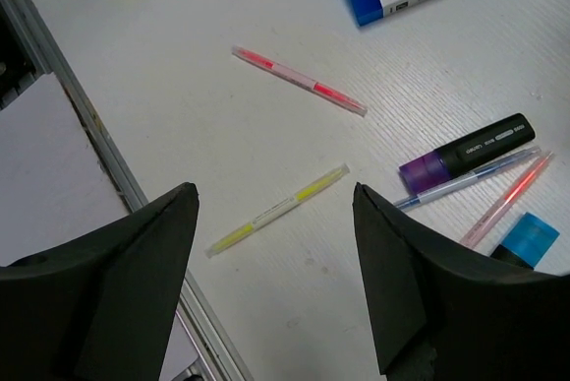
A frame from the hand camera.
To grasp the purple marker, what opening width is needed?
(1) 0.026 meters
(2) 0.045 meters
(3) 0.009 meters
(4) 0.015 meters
1
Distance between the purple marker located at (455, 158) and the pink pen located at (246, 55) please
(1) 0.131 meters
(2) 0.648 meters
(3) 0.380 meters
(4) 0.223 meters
4
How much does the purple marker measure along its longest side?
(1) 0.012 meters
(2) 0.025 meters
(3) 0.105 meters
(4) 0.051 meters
3
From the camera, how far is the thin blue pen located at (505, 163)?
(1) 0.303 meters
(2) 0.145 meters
1
